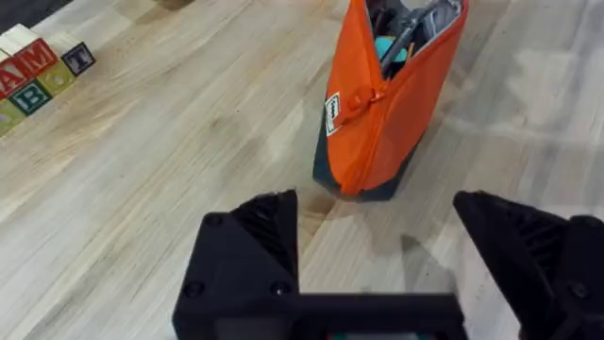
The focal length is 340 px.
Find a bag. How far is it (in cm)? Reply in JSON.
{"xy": [378, 110], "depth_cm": 25.2}
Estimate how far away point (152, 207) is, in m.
0.304
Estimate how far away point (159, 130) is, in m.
0.340
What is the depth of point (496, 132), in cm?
35.5
